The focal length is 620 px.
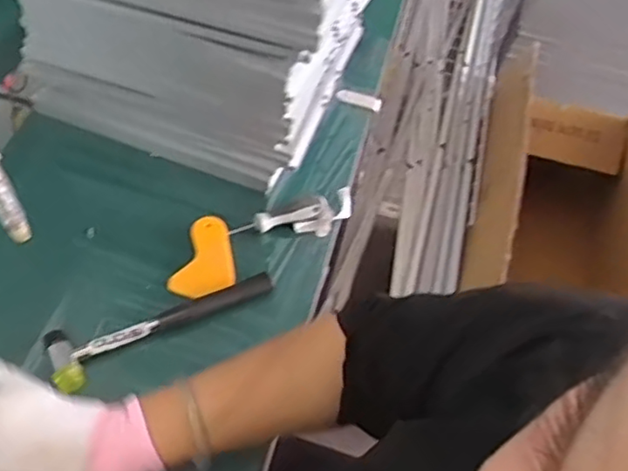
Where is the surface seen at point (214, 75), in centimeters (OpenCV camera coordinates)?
(-10.7, -17.1, 65.6)

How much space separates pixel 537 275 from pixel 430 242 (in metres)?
0.432

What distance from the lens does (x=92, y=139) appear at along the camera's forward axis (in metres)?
0.815

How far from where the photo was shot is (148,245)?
0.940 m

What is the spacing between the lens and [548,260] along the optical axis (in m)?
1.293

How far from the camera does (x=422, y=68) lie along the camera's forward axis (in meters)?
1.211

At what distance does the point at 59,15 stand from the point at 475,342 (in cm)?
59.3

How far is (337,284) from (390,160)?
29.3 cm

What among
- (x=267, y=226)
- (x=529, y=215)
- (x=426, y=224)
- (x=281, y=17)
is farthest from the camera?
(x=529, y=215)

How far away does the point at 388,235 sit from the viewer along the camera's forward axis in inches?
38.72

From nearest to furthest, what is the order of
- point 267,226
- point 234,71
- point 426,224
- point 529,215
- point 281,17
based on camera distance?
point 281,17 < point 234,71 < point 267,226 < point 426,224 < point 529,215

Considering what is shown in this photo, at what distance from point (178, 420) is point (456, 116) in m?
0.806

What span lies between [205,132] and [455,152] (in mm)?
495

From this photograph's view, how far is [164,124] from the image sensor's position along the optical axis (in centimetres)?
74.0

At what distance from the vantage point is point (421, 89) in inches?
46.43

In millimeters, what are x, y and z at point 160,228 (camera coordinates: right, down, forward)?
(-231, -10, 911)

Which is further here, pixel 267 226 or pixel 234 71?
pixel 267 226

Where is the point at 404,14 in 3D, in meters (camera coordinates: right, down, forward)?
(0.176, -0.437, 1.252)

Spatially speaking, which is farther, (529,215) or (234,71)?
(529,215)

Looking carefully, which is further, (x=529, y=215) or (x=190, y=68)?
(x=529, y=215)

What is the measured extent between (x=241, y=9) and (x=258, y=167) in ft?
0.723

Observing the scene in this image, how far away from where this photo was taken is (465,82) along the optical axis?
47.23 inches

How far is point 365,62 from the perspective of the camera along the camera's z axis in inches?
52.80
